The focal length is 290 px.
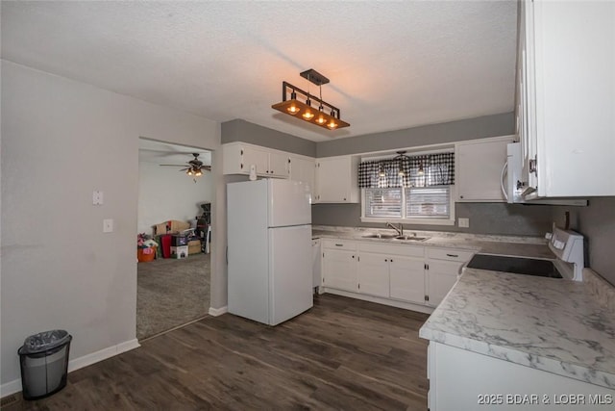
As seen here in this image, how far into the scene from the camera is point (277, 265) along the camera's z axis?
3.06 metres

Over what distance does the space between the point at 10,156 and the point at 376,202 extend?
395cm

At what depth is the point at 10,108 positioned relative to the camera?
2010mm

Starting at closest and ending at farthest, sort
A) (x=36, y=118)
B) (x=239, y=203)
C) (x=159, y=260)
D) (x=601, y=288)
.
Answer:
(x=601, y=288), (x=36, y=118), (x=239, y=203), (x=159, y=260)

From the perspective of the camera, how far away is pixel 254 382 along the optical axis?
2.09 metres

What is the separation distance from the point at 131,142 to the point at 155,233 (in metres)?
4.92

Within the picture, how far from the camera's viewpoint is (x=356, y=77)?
229cm

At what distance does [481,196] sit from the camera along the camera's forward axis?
3275mm

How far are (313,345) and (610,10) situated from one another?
2.69 m

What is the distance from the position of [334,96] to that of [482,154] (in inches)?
74.8

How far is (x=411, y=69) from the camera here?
7.10ft

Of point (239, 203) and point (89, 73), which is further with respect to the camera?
point (239, 203)

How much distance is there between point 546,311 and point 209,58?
7.72ft

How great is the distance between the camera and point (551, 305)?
1.25m

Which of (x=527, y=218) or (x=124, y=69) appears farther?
(x=527, y=218)

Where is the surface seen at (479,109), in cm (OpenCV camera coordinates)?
(185, -103, 307)

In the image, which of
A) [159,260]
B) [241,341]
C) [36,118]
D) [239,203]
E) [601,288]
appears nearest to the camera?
[601,288]

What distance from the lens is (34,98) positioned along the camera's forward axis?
2117 mm

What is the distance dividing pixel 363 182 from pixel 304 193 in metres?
1.30

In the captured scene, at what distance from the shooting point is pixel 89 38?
173cm

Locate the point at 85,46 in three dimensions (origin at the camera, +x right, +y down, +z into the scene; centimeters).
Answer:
(-143, -102, 183)

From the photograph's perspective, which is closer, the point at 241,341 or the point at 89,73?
the point at 89,73

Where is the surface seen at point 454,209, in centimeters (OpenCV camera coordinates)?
(189, 5, 369)
